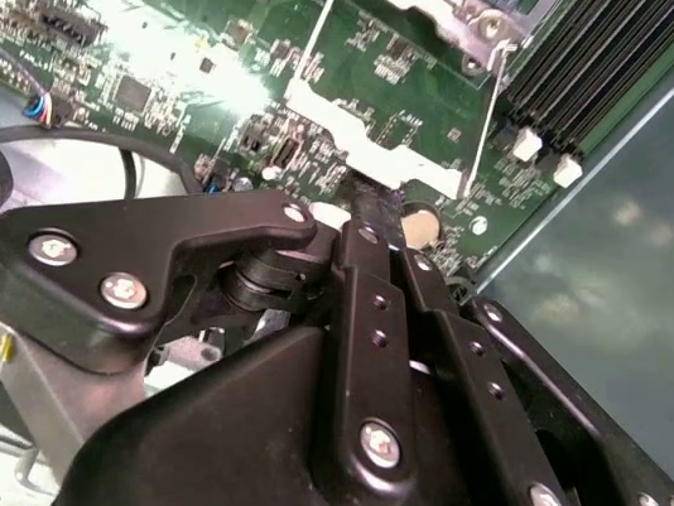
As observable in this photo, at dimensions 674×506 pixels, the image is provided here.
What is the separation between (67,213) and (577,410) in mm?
99

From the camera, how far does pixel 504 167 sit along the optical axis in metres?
0.20

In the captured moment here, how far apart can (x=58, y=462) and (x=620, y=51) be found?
20.0cm

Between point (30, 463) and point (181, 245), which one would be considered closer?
point (181, 245)

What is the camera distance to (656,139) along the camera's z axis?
17.7 centimetres

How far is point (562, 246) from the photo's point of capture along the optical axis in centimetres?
19.5

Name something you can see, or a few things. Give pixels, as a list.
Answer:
- cpu cover [364,140]
- wire levers [492,107]

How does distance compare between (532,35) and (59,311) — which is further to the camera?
(532,35)

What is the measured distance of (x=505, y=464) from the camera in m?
0.07

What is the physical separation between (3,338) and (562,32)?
0.599ft

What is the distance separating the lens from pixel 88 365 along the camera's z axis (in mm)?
68

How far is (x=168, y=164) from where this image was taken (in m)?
0.18

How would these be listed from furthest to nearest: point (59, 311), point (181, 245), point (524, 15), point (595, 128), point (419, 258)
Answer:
point (595, 128)
point (524, 15)
point (419, 258)
point (181, 245)
point (59, 311)

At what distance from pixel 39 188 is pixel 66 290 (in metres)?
0.18

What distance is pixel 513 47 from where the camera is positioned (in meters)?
0.17

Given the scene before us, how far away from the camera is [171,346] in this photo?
0.15 meters

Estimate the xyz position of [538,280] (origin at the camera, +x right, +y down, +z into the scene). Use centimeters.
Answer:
(7.9, 1.1, 20.0)

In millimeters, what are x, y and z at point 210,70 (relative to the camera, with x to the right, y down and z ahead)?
(-45, -65, 175)
